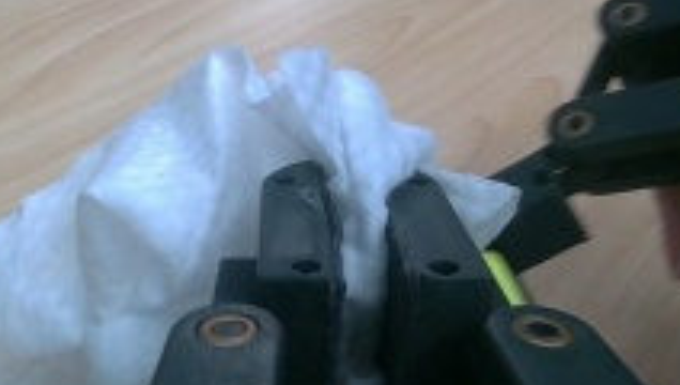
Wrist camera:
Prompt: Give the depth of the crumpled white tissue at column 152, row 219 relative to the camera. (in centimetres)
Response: 9.6cm

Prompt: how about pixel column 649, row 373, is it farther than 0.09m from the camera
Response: yes

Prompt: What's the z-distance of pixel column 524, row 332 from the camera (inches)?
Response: 2.8in

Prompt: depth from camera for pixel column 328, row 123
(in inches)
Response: 3.5in

